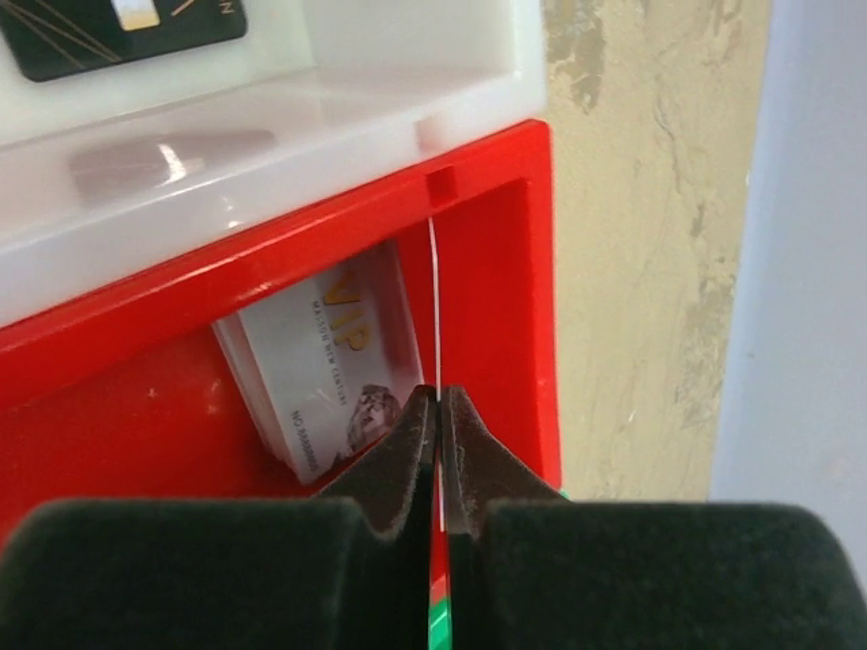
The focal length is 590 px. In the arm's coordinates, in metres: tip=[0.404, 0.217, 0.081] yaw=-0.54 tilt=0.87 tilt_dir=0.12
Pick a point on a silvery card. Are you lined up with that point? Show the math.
Silvery card: pixel (327, 359)
Where the gripper would land if it went straight down: (339, 342)
Gap right in the image ≈ -0.004 m
Gap up in the image ≈ -0.005 m
Image right, in the arm's axes = (cos(yaw), sin(yaw)) = (cos(-0.54), sin(-0.54)) = (0.858, -0.514)
Image up, in the arm's axes = (-sin(yaw), cos(yaw)) = (0.514, 0.858)
Move = gap right · image right + gap up · image up = -0.004 · (0.858, -0.514) + (-0.005) · (0.514, 0.858) = (-0.006, -0.002) m
Target = tip + move = (0.404, 0.217) + (-0.006, -0.002) = (0.398, 0.215) m
Distance to move = √((-0.006)² + (-0.002)²) = 0.006 m
Lined up (within 0.02 m)? 0.006 < 0.02, so yes
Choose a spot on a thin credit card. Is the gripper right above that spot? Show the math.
Thin credit card: pixel (434, 305)
Where the gripper would land if it went straight down: (339, 342)
Gap right in the image ≈ 0.028 m
Gap up in the image ≈ 0.008 m
Image right, in the arm's axes = (cos(yaw), sin(yaw)) = (cos(-0.54), sin(-0.54)) = (0.858, -0.514)
Image up, in the arm's axes = (-sin(yaw), cos(yaw)) = (0.514, 0.858)
Move = gap right · image right + gap up · image up = 0.028 · (0.858, -0.514) + 0.008 · (0.514, 0.858) = (0.028, -0.008) m
Target = tip + move = (0.404, 0.217) + (0.028, -0.008) = (0.432, 0.209) m
Distance to move = √(0.028² + (-0.008)²) = 0.029 m
Lined up (within 0.02 m)? 0.029 ≥ 0.02, so no
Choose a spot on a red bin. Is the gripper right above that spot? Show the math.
Red bin: pixel (62, 447)
Where the gripper would land if it went straight down: (339, 342)
Gap right in the image ≈ -0.074 m
Gap up in the image ≈ -0.017 m
Image right, in the arm's axes = (cos(yaw), sin(yaw)) = (cos(-0.54), sin(-0.54)) = (0.858, -0.514)
Image up, in the arm's axes = (-sin(yaw), cos(yaw)) = (0.514, 0.858)
Move = gap right · image right + gap up · image up = -0.074 · (0.858, -0.514) + (-0.017) · (0.514, 0.858) = (-0.072, 0.023) m
Target = tip + move = (0.404, 0.217) + (-0.072, 0.023) = (0.332, 0.240) m
Distance to move = √((-0.072)² + 0.023²) = 0.076 m
Lined up (within 0.02 m)? 0.076 ≥ 0.02, so no
